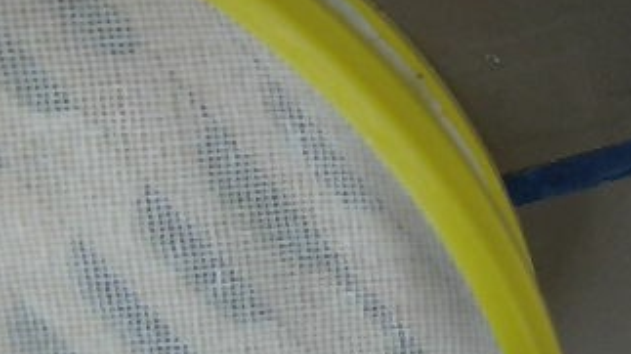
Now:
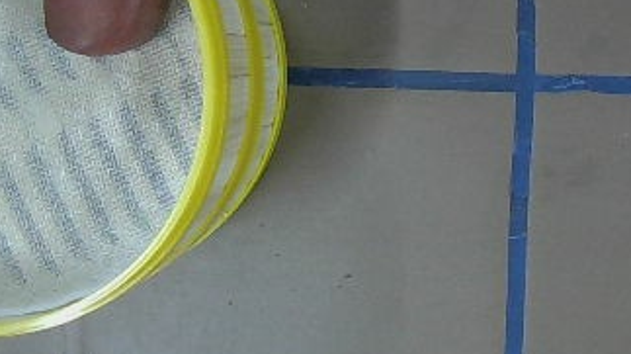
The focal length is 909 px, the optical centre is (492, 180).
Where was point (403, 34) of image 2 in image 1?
out of view
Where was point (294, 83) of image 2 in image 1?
[511, 204]
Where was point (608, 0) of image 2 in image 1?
out of view
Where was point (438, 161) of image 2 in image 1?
out of view
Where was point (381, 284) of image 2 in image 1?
out of view
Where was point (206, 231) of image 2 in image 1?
out of view
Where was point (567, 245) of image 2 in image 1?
out of view
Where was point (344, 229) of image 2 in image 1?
out of view
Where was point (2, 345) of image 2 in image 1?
out of view
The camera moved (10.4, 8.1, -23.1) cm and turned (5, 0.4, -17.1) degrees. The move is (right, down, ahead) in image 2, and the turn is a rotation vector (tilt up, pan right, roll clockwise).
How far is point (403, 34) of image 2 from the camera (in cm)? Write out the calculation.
Match in image 1: out of view, so can't triangulate
Depth by eye ≈ 48.2 cm
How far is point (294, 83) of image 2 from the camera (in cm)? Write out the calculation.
Match in image 1: (511, 204)
Lens distortion: small
With the camera's turn undone = (511, 204) rotated by (-5, -0.4, 17.1) degrees = (485, 286)
Disparity in y = 286 − 83 = 203 px
Pixels from centre = 286 − 180 = 106 px
Depth = (focal length × move down − pixels from centre × move ahead) / disparity = (909 × 8.1 − 106 × (-23.1)) / 203 = (7362.9 − (-2448.6)) / 203 = 9811.5 / 203 = 48.3 cm
